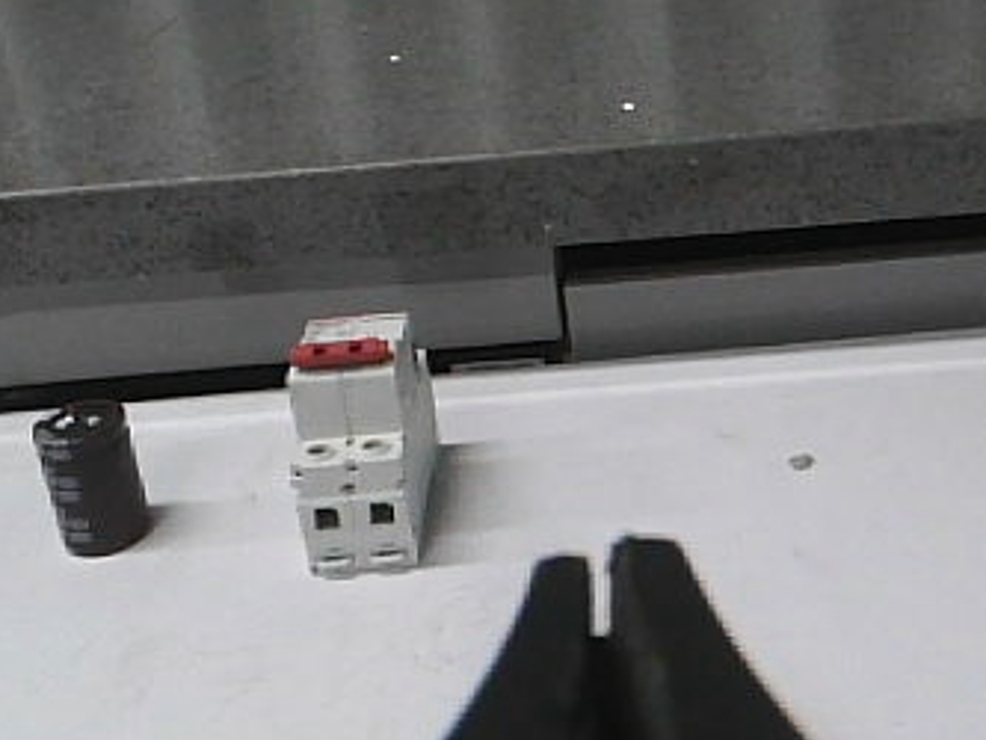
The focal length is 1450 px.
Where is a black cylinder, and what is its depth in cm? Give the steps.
Pixel: (87, 457)
Endpoints: (73, 403), (110, 553)
Apparent span = sqrt((110 - 73)^2 + (553 - 403)^2) = 154 px
Actual span: about 5.2 cm
Distance from the camera = focal length * actual span / apparent span = 1450 * 5.2 / 154 = 49.0 cm
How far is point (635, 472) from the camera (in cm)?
51.7
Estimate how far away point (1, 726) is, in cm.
42.2
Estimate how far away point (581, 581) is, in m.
0.109
